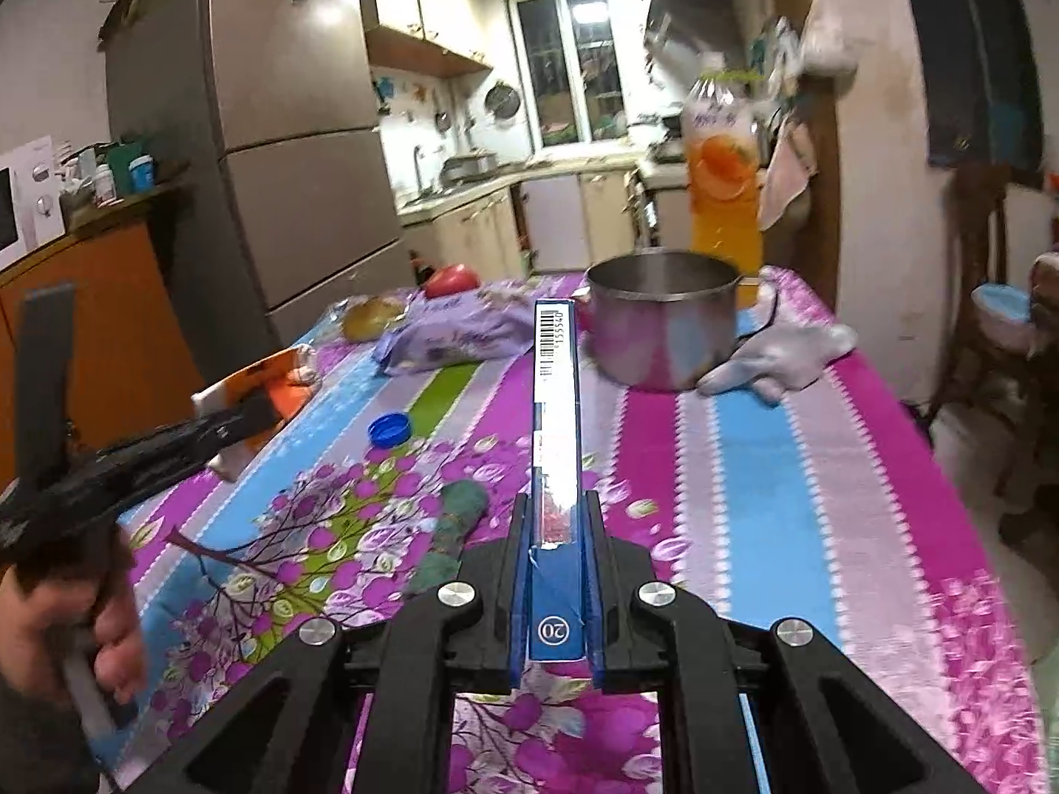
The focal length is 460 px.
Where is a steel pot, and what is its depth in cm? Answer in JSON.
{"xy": [661, 311], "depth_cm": 34.0}
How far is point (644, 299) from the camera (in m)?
0.340
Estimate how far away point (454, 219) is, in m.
1.772
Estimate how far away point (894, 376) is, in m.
1.310
